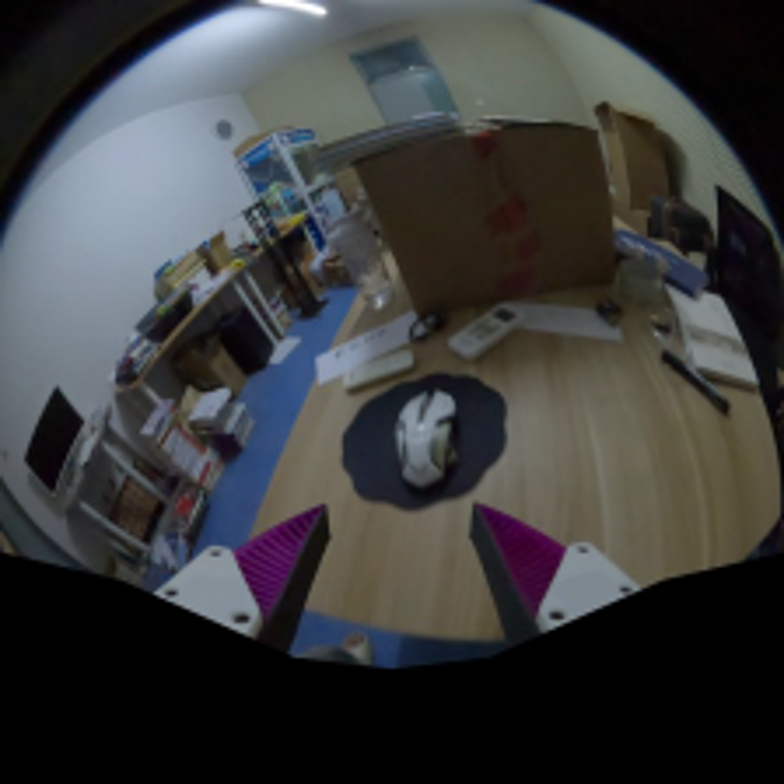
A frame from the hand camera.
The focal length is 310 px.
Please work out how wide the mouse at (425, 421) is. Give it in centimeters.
roughly 6 centimeters
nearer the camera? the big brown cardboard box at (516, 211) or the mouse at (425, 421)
Should be the mouse.
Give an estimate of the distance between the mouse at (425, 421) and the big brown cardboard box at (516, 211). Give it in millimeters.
357 millimeters
